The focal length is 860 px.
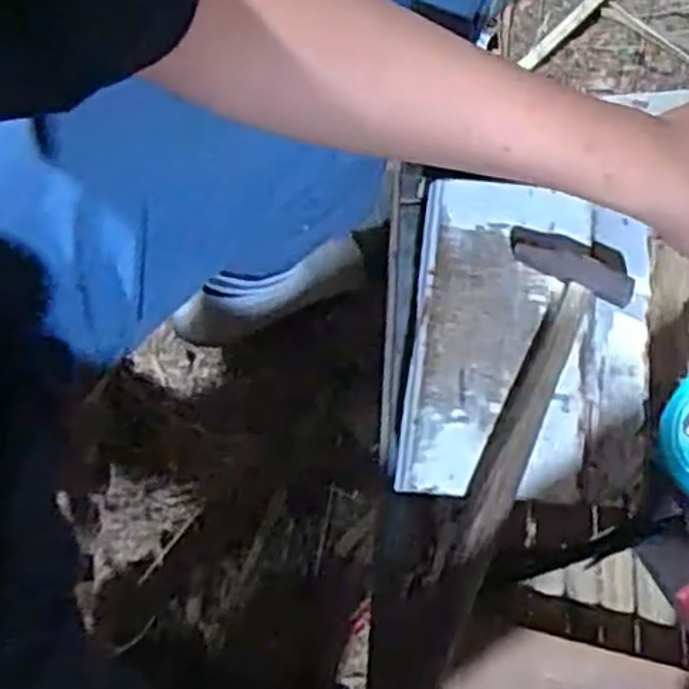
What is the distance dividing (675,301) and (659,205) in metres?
0.135

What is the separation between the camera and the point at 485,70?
39.8cm

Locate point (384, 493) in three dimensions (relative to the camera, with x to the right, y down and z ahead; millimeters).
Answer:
(45, 136, 885)

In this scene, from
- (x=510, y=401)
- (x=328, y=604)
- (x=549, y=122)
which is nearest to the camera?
(x=549, y=122)

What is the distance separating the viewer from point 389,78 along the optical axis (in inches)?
15.63

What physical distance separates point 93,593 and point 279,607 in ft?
0.544

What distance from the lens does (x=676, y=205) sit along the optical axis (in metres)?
0.401

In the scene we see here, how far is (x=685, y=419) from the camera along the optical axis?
0.466 meters

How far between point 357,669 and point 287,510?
153 millimetres

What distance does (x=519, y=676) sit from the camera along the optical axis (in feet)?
1.607

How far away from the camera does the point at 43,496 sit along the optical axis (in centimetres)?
91.9

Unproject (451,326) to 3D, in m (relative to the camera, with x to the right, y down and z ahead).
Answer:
(0.062, -0.011, 0.498)

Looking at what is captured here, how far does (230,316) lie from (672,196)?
50.9 cm

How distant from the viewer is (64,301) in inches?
20.30

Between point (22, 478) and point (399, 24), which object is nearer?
point (399, 24)

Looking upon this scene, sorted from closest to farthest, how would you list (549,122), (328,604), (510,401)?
(549,122), (510,401), (328,604)

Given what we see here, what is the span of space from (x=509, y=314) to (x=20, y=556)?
59.6 centimetres

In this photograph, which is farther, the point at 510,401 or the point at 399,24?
the point at 510,401

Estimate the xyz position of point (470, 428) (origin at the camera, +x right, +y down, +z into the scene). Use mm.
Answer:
(71, 44, 487)

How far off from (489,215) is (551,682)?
9.85 inches

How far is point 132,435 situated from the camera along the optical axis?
0.919m

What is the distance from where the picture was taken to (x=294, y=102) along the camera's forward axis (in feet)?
1.340

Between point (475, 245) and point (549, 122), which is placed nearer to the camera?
point (549, 122)
